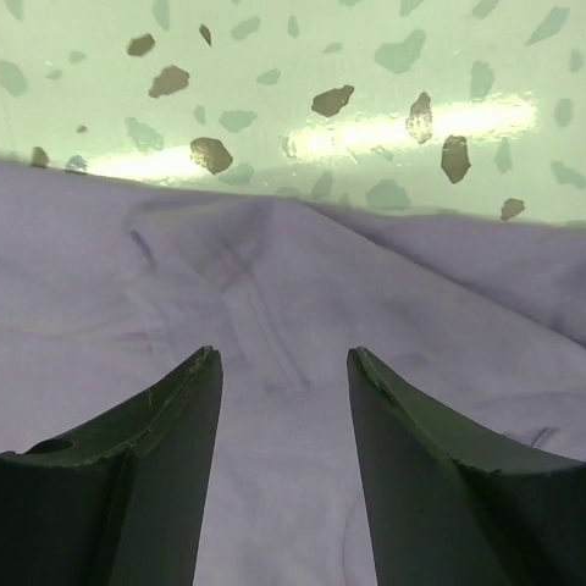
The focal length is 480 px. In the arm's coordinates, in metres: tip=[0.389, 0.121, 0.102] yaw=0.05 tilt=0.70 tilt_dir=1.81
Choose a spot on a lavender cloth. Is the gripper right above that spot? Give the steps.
Lavender cloth: at (48, 292)
Where the gripper would land: (313, 302)
Gap right in the image ≈ -0.142 m
Gap up in the image ≈ 0.001 m
Image right, in the arm's axes = (cos(yaw), sin(yaw)) = (cos(0.05), sin(0.05)) = (0.999, 0.050)
Image up, in the arm's axes = (-sin(yaw), cos(yaw)) = (-0.050, 0.999)
Move = gap right × image right + gap up × image up = -0.142 × (0.999, 0.050) + 0.001 × (-0.050, 0.999) = (-0.142, -0.006) m
Goal = tip + move = (0.389, 0.121) + (-0.142, -0.006) = (0.247, 0.115) m
Distance to move = √((-0.142)² + (-0.006)²) = 0.142 m
Lined up (within 0.02 m)? 0.142 ≥ 0.02, so no
